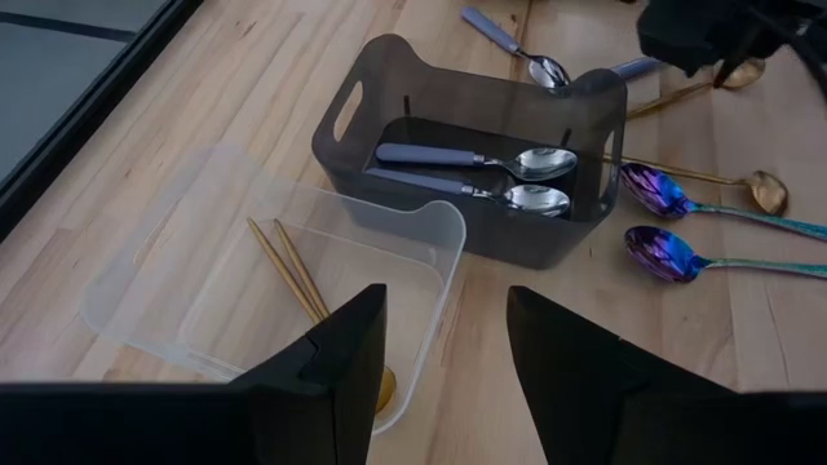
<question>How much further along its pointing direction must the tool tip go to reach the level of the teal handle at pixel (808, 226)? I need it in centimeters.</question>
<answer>approximately 20.0 cm</answer>
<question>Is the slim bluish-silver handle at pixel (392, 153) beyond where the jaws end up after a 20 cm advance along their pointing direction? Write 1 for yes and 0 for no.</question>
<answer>1</answer>
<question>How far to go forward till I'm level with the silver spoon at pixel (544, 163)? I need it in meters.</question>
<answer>approximately 0.238 m</answer>
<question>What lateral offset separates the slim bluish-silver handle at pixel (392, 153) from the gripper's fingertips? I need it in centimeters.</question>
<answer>left: 3.2 cm</answer>
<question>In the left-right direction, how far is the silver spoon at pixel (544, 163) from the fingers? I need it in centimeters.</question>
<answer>right: 9.2 cm</answer>
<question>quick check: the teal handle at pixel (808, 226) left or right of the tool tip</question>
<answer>right</answer>
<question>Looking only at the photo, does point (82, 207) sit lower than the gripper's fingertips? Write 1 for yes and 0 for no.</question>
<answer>0</answer>
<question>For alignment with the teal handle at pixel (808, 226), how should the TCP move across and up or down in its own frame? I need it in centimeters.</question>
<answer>right: 28.4 cm; down: 4.4 cm</answer>
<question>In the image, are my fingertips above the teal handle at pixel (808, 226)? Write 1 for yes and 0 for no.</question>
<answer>0</answer>
